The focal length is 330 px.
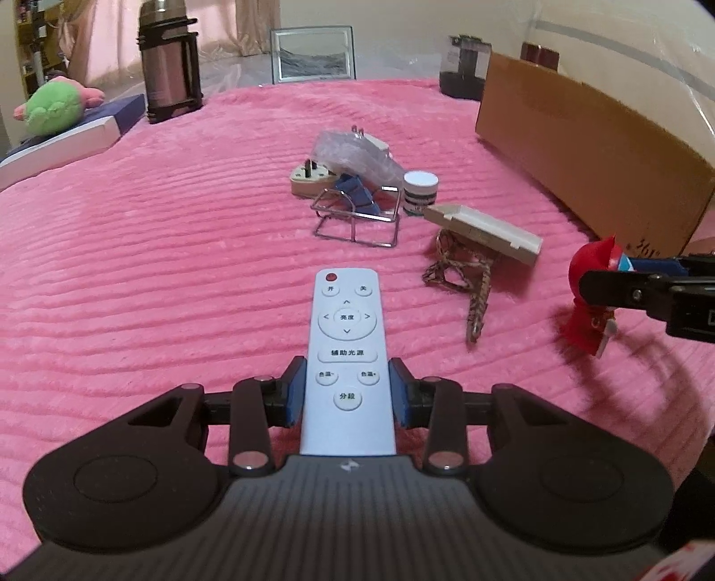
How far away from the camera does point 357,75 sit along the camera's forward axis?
824 mm

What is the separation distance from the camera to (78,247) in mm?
258

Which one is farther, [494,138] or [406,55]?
[406,55]

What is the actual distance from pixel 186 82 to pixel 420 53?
3.696 feet

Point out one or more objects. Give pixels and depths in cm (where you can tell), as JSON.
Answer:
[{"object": "wire rack", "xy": [357, 219]}, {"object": "pink blanket", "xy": [133, 277], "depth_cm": 23.0}, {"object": "remote control", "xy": [347, 357], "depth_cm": 15.1}]

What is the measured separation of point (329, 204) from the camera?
1.001 feet

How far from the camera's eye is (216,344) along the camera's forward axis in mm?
189

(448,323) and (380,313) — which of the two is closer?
(380,313)

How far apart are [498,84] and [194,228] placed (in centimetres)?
40.0

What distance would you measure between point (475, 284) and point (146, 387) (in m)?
0.223

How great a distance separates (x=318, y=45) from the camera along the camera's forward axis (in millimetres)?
705

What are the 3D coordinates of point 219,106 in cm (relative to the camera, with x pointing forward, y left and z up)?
(57.8, 26.7, 36.2)

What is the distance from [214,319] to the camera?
0.203m

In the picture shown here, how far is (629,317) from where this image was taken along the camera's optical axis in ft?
0.657

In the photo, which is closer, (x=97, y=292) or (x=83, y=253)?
(x=97, y=292)

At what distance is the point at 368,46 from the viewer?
3.831ft

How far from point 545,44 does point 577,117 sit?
5.046 ft

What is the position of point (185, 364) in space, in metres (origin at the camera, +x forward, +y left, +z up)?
(0.178, 0.098, -0.048)
